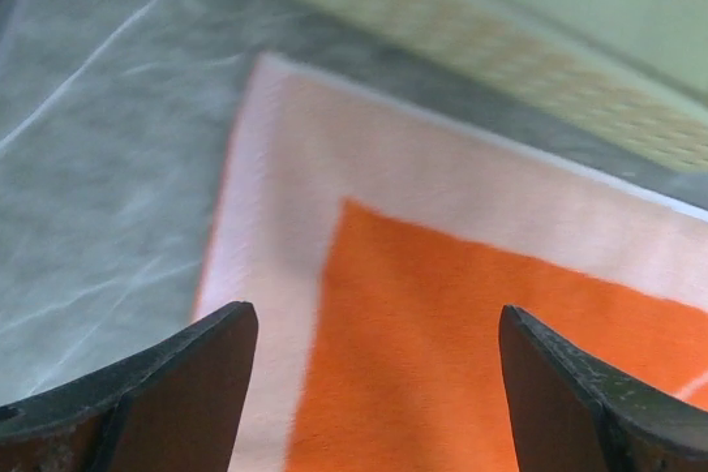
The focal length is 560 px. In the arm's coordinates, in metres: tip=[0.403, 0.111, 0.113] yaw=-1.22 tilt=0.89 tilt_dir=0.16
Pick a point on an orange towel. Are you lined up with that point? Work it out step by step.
Orange towel: at (402, 224)
Where the gripper would land, going straight down: (331, 282)
Error right in the picture ≈ 0.032 m
Error up in the picture ≈ 0.027 m
Picture right, in the arm's axes = (cos(yaw), sin(yaw)) = (cos(-1.22), sin(-1.22)) = (0.344, -0.939)
Picture up, in the arm's axes = (-sin(yaw), cos(yaw)) = (0.939, 0.344)
Move = error right × picture right + error up × picture up = 0.032 × (0.344, -0.939) + 0.027 × (0.939, 0.344) = (0.036, -0.021) m
Target = tip + move = (0.403, 0.111) + (0.036, -0.021) = (0.439, 0.090) m
Length of the move = √(0.036² + (-0.021)²) = 0.042 m
Lined up (within 0.02 m)? 0.042 ≥ 0.02, so no
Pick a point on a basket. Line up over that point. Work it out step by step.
Basket: at (682, 65)
Where the gripper would land, going straight down: (331, 282)
Error right in the picture ≈ 0.178 m
Error up in the picture ≈ 0.110 m
Picture right, in the arm's axes = (cos(yaw), sin(yaw)) = (cos(-1.22), sin(-1.22)) = (0.344, -0.939)
Picture up, in the arm's axes = (-sin(yaw), cos(yaw)) = (0.939, 0.344)
Move = error right × picture right + error up × picture up = 0.178 × (0.344, -0.939) + 0.110 × (0.939, 0.344) = (0.165, -0.129) m
Target = tip + move = (0.403, 0.111) + (0.165, -0.129) = (0.568, -0.018) m
Length of the move = √(0.165² + (-0.129)²) = 0.209 m
Lined up already (within 0.02 m)? 0.209 ≥ 0.02, so no
